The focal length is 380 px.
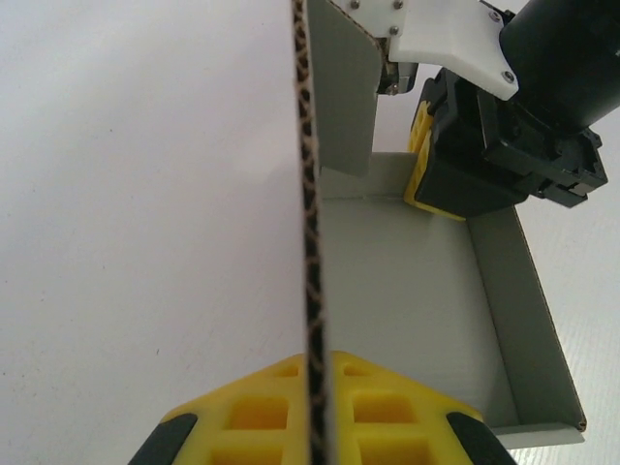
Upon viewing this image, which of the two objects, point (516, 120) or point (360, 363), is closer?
point (360, 363)

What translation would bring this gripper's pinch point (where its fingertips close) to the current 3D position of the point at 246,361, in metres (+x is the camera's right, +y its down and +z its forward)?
(-0.034, 0.034, 0.109)

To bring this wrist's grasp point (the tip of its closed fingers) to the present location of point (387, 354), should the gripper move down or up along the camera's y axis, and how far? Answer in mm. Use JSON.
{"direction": "down", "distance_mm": 32}

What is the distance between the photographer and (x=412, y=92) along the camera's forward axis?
11.58 inches

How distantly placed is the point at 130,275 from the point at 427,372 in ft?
0.572

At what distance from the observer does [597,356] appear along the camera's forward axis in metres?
0.218

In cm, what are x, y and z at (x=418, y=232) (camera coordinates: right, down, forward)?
(6.9, 0.0, 23.7)

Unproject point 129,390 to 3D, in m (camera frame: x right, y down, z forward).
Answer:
(-0.091, 0.080, 0.192)

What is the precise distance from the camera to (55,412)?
0.185m

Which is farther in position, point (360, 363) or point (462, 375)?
point (462, 375)

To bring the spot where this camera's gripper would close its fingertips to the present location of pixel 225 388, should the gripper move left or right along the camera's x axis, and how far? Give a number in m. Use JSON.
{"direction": "left", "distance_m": 0.018}

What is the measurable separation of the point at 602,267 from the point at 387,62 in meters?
0.206

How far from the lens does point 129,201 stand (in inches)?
9.30

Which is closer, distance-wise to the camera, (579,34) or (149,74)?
(579,34)

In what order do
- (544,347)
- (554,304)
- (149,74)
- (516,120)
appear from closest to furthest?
(516,120), (544,347), (554,304), (149,74)

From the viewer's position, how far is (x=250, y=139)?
264 mm

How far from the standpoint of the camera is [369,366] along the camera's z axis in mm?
81

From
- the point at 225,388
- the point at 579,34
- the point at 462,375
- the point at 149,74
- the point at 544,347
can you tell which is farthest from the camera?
the point at 149,74

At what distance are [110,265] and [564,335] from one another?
0.269 metres

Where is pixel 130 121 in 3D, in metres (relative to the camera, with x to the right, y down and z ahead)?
(-0.123, -0.077, 0.262)

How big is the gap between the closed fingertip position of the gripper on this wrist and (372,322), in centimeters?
12.5

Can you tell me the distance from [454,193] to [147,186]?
183 mm

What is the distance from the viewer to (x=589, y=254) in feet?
0.809

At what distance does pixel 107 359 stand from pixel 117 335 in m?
0.013

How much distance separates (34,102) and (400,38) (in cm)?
25.9

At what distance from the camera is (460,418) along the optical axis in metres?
0.061

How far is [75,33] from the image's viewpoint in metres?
0.294
